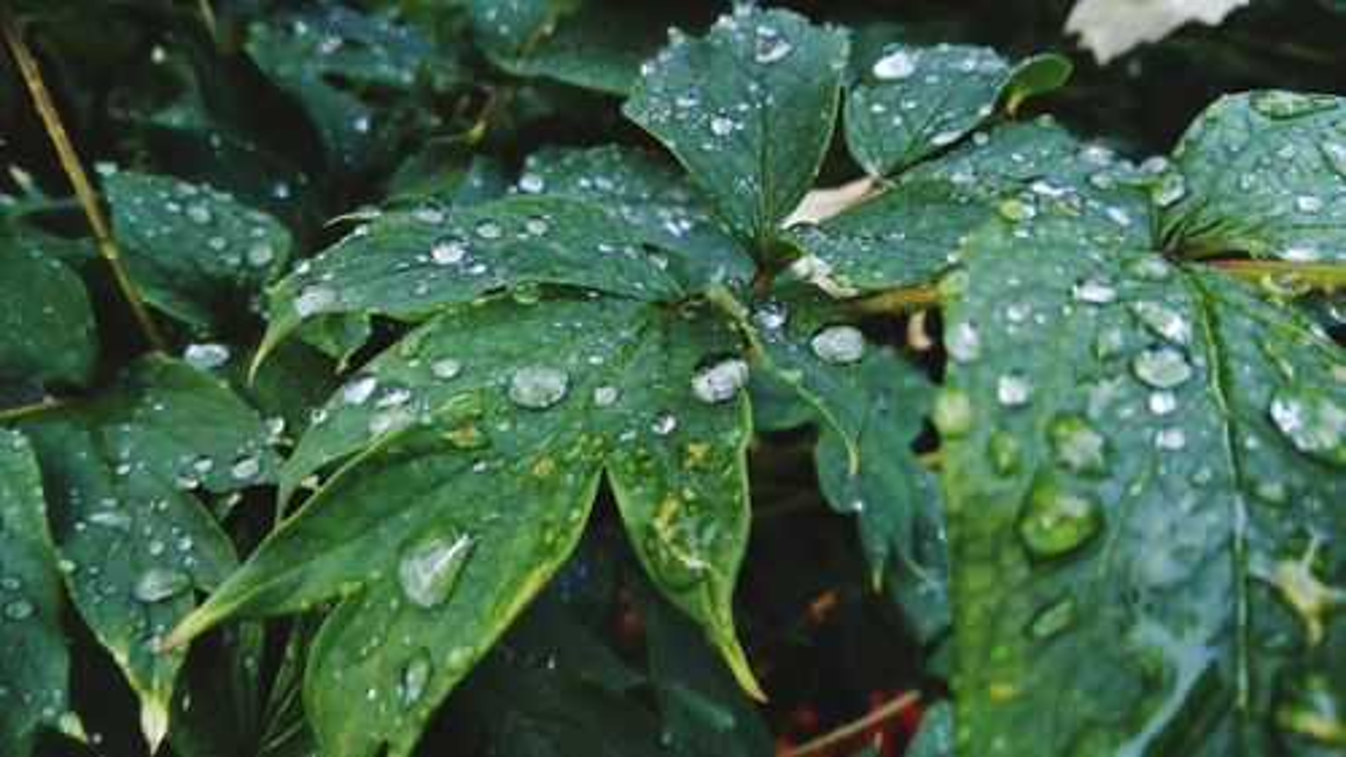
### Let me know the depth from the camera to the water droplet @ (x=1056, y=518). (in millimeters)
199 millimeters.

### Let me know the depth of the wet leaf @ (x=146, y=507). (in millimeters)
274 millimeters.

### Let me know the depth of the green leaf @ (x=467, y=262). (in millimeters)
249 millimeters.

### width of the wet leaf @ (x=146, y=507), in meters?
0.034 meters

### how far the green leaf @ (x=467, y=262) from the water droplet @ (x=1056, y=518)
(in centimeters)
About 9.1 centimeters apart.

